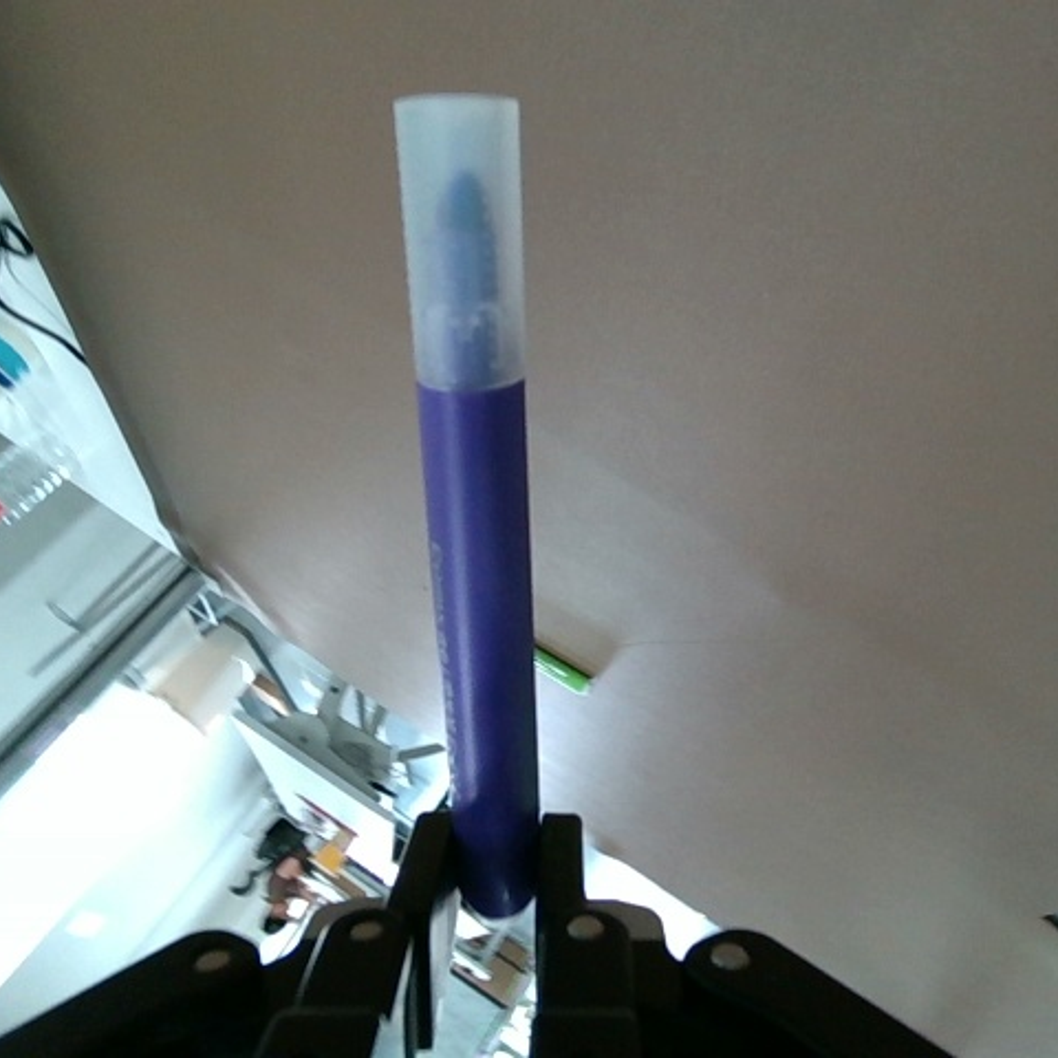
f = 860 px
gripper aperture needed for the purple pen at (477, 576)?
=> 0.6 inches
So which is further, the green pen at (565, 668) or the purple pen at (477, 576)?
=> The green pen
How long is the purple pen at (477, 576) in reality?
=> 5.0 inches
